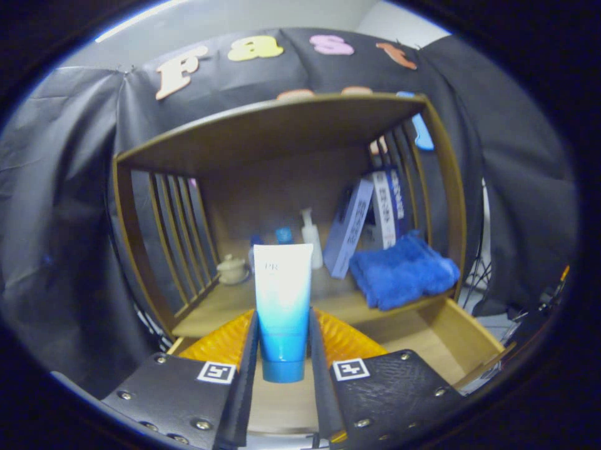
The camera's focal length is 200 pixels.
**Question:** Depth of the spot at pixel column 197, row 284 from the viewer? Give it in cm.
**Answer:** Roughly 44.4 centimetres.

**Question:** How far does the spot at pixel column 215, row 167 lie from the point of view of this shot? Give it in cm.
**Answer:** Roughly 49.1 centimetres.

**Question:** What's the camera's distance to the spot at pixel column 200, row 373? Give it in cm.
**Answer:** Roughly 4.8 centimetres.

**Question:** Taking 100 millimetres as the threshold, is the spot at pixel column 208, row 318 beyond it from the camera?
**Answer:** Yes.

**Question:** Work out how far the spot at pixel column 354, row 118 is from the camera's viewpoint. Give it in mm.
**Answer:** Roughly 319 millimetres.

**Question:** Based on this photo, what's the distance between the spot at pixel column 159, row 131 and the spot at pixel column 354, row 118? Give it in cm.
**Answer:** Roughly 67.5 centimetres.

